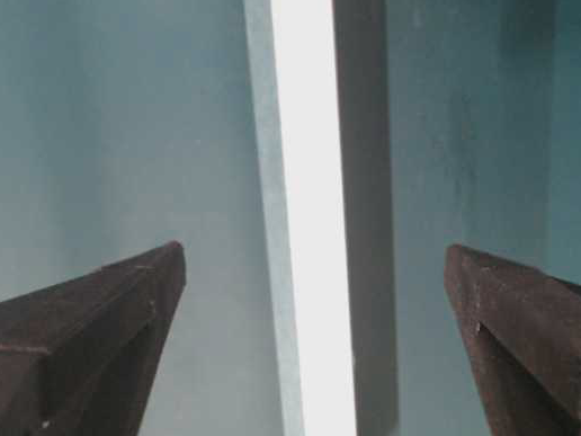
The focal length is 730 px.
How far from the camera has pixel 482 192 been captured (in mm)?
222

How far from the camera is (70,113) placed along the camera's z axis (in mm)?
221

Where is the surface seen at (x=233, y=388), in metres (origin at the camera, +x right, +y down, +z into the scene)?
(-0.019, 0.058, 0.250)

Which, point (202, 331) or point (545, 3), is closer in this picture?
point (545, 3)

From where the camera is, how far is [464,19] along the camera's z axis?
20.7 cm

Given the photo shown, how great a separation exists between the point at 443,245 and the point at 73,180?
4.59 inches

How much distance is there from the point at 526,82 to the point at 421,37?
3.3cm

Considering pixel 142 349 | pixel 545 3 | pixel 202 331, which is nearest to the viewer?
pixel 142 349

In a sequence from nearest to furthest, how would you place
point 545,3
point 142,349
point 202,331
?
1. point 142,349
2. point 545,3
3. point 202,331

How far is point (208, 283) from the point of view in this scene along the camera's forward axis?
237 mm

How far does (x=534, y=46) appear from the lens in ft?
0.68

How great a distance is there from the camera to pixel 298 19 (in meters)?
0.21

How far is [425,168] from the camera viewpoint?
221mm

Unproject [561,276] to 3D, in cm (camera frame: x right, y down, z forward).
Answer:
(8.6, 1.9, 23.0)

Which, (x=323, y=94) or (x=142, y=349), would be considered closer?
(x=142, y=349)

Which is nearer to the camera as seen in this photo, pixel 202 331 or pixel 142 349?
pixel 142 349

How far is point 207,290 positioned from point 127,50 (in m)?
0.08

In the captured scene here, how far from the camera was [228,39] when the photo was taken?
0.697 feet

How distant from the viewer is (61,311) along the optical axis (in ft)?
0.34

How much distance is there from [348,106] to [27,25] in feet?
0.31

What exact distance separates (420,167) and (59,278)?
0.12 meters

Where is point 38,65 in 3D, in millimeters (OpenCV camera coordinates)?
(-74, -44, 217)

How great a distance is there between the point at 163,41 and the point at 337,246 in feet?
0.27
